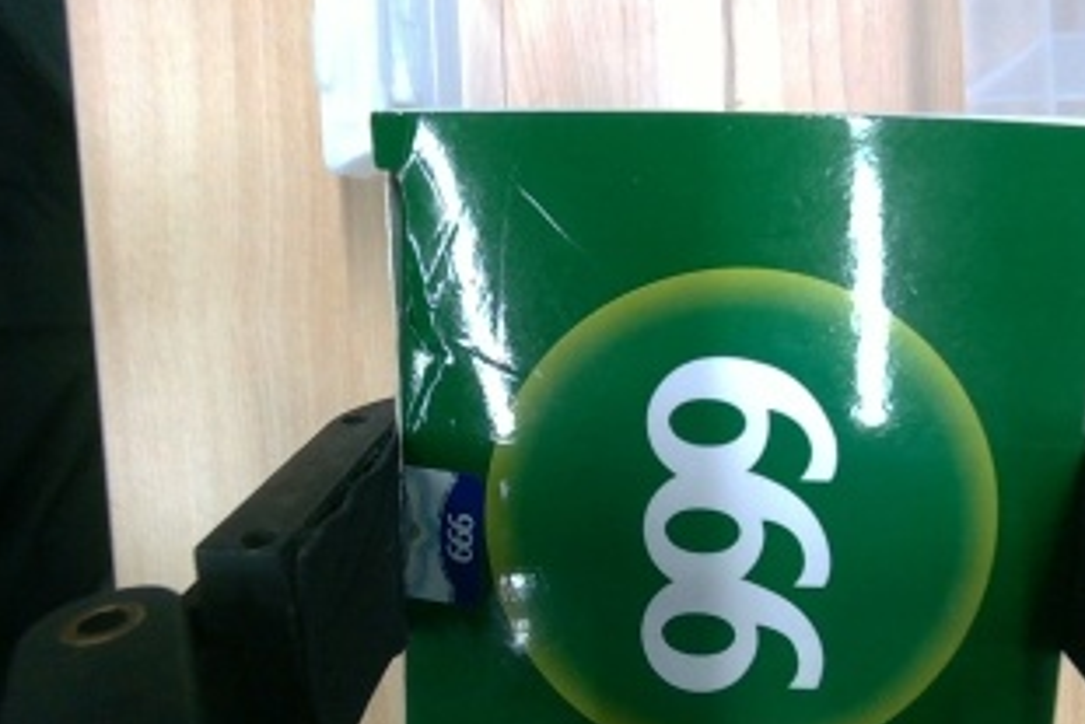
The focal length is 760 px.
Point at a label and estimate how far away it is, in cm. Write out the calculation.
Location: (740, 484)
Edges: (491, 519), (995, 519)
Span in pixels = 995 − 491 = 504 px
Actual span ≈ 5.4 cm
Depth = focal length × actual span ÷ span in pixels = 760 × 5.4 ÷ 504 = 8.1 cm
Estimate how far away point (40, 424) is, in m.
0.288
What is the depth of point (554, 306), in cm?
7.9
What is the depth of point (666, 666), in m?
0.083
